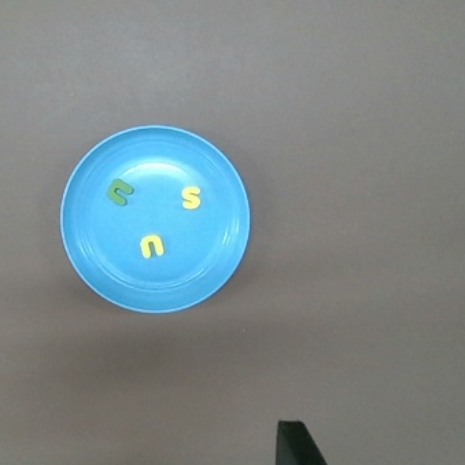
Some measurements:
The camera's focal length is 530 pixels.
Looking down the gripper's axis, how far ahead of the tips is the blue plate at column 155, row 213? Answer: 41.2 cm
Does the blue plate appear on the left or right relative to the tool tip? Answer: Right
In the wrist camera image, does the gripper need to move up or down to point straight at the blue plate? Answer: Up
